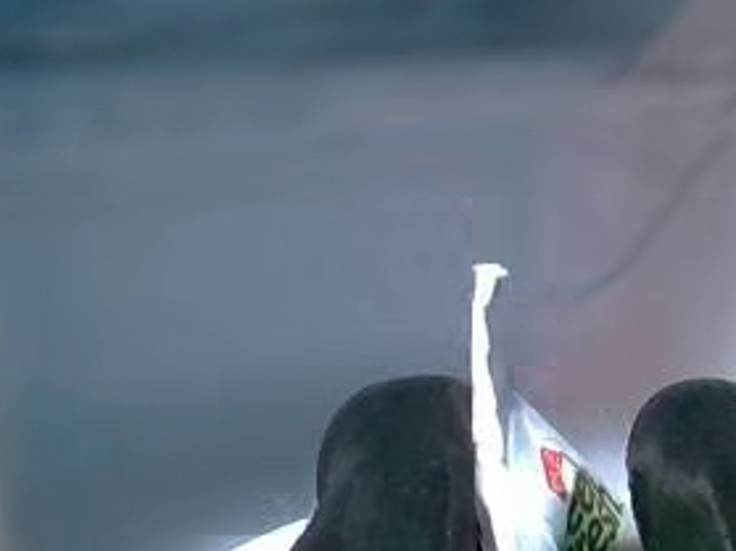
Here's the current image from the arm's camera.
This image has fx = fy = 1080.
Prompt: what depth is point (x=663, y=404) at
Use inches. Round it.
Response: 3 in

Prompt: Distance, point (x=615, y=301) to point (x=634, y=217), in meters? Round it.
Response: 0.05 m

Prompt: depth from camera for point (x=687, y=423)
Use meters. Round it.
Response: 0.08 m

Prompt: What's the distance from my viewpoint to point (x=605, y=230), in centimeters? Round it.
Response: 58 cm

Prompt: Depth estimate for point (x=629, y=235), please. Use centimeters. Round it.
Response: 57 cm

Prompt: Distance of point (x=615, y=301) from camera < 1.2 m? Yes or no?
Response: yes

